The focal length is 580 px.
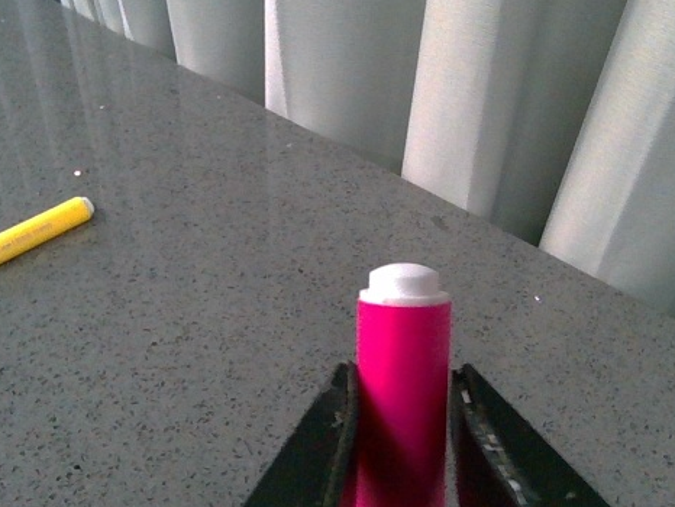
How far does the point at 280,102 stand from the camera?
477 mm

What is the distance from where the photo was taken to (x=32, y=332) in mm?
295

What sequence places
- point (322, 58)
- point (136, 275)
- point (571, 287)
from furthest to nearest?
point (322, 58) > point (571, 287) > point (136, 275)

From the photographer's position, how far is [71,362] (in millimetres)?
282

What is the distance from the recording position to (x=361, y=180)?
42.6 cm

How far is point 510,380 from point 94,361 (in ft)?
0.687

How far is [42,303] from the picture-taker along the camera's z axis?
0.311 meters

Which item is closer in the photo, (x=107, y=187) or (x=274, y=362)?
(x=274, y=362)

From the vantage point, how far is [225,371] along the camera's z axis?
0.928 feet

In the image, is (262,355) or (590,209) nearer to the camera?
(262,355)

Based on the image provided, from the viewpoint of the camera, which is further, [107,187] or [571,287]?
[107,187]

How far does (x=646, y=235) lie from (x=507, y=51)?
0.135m

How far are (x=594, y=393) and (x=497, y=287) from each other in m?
0.085

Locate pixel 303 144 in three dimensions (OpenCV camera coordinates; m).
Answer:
(-0.027, -0.086, 0.454)

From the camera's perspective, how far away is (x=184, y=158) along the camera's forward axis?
427 mm

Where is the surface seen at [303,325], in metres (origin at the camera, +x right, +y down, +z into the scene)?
(-0.018, 0.039, 0.312)

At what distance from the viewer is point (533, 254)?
0.378 metres

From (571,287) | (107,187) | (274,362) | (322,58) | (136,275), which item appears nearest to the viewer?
(274,362)

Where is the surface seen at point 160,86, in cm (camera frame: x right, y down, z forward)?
(-15.7, -14.9, 51.1)

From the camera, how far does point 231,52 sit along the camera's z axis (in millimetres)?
510

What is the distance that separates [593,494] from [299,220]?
32.4 cm

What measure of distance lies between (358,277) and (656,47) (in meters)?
0.195

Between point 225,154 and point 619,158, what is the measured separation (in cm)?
26.9
